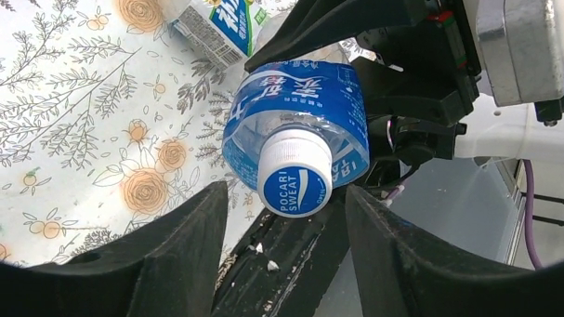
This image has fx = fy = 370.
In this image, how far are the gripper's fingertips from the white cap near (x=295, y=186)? 1.1 centimetres
